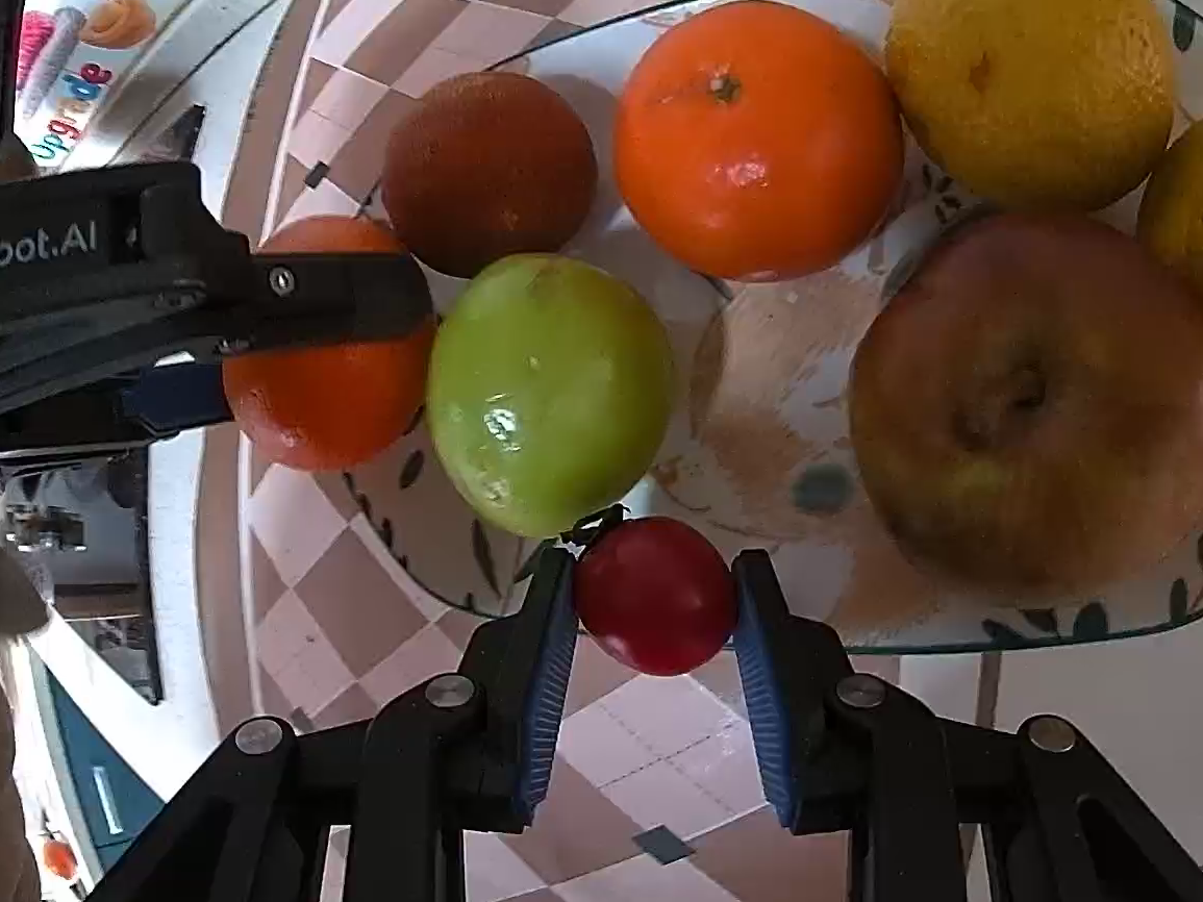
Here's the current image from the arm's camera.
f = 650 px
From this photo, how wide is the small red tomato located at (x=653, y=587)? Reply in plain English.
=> Best guess: 0.03 m.
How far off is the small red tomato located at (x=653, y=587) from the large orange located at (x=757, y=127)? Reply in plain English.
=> Straight line: 0.08 m.
